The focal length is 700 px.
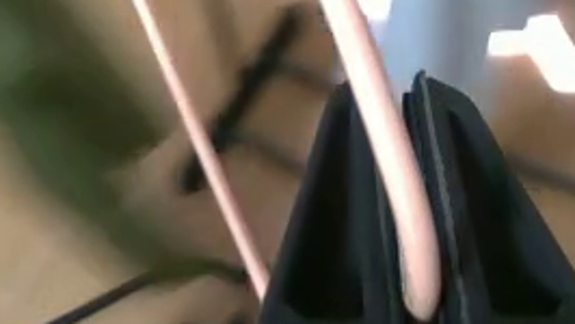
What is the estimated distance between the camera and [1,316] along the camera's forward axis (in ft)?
3.747

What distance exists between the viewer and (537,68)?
1.124 meters

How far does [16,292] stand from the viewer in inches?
45.44

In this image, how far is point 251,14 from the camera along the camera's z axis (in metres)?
1.274

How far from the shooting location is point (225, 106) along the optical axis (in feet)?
4.007

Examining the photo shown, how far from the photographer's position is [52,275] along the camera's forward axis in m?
1.157

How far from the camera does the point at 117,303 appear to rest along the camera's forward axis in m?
1.124
